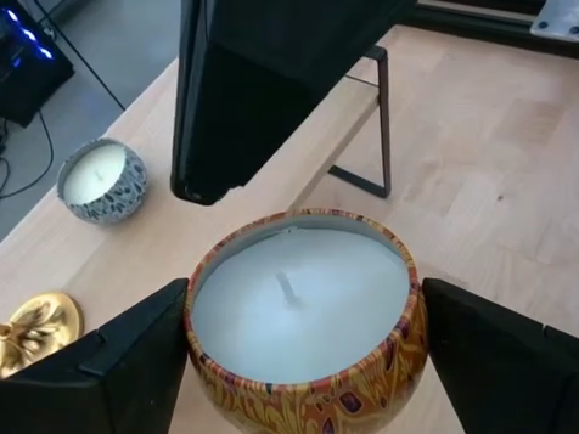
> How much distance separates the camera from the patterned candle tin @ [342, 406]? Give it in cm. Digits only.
8.0
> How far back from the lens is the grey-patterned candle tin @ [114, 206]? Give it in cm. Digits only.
27.3
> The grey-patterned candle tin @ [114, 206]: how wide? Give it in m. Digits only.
0.060
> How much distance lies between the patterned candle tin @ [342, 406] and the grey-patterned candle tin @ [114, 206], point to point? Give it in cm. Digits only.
23.3
